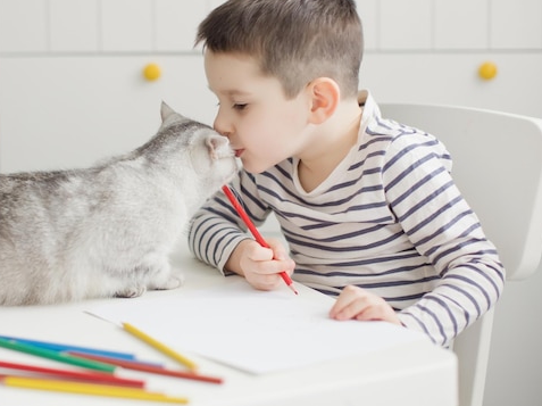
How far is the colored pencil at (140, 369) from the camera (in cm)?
159.4
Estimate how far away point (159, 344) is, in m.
1.66
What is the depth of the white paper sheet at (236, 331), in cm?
172.3
